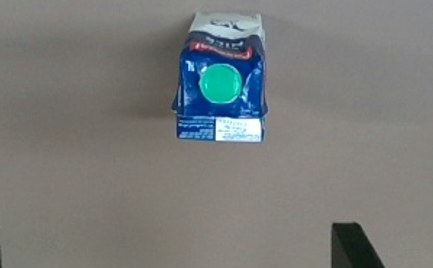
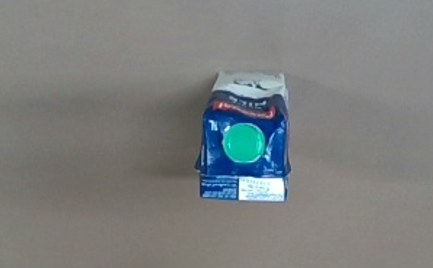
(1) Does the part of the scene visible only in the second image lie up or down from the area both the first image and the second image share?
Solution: up
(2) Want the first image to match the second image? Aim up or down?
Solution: up
